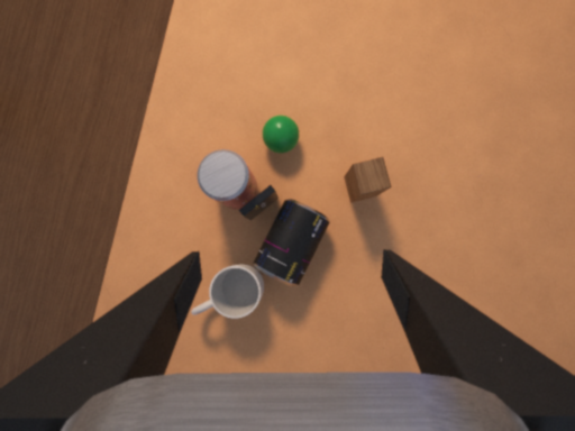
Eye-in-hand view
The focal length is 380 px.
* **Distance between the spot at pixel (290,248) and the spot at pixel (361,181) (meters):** 0.130
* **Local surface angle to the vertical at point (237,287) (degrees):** 90
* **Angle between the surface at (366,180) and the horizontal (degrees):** 0
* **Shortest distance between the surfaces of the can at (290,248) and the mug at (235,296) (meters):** 0.005
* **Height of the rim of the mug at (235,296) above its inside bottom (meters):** 0.068
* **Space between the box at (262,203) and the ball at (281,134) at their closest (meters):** 0.058
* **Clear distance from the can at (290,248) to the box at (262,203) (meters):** 0.013
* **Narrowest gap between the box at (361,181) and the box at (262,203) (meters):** 0.107
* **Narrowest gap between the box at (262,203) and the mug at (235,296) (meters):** 0.067
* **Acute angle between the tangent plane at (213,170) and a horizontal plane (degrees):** 0
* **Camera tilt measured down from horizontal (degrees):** 85
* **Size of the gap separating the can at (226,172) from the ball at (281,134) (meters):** 0.044
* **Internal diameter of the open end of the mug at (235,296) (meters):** 0.065
